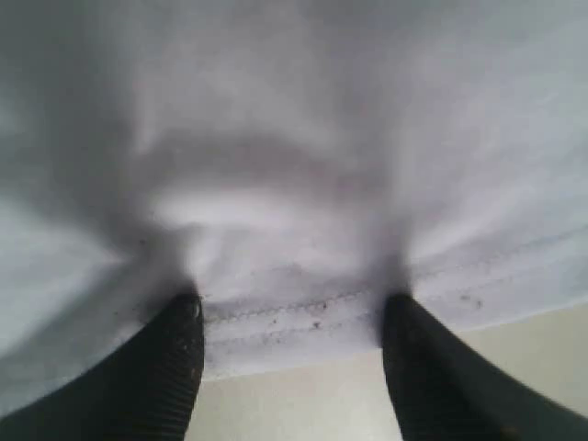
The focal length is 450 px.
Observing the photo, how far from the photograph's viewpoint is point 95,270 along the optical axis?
0.384 feet

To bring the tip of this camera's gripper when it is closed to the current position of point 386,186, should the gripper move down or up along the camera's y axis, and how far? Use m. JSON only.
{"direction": "up", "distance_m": 0.036}

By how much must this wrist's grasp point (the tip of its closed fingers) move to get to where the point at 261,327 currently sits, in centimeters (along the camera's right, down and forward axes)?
(-0.8, 0.2, 0.2)

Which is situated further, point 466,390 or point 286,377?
point 286,377

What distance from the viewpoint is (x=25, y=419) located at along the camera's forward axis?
0.06m

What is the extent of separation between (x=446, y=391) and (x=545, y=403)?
1.5cm

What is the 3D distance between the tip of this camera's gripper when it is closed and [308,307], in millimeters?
6

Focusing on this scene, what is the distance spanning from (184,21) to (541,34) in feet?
0.25

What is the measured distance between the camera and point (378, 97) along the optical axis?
10.1 centimetres

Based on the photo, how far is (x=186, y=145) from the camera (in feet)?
0.34

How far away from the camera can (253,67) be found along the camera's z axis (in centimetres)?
9.8

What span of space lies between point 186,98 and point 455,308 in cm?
8.6

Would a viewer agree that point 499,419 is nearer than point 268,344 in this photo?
Yes

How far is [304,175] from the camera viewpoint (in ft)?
0.36

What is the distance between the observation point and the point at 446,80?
0.327 feet

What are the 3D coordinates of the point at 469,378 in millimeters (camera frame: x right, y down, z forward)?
(30, 30, 79)

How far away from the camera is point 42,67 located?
0.10 m

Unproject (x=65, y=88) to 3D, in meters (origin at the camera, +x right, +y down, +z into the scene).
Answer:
(-0.050, -0.025, 0.101)

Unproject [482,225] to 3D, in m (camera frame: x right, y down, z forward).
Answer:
(0.048, 0.006, 0.114)

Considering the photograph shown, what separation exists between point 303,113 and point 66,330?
0.282 feet

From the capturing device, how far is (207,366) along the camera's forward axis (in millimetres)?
126

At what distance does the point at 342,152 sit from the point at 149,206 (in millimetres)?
48

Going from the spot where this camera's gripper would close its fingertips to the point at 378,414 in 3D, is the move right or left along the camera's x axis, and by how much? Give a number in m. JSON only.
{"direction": "right", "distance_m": 0.026}

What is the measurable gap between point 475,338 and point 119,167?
0.10 metres
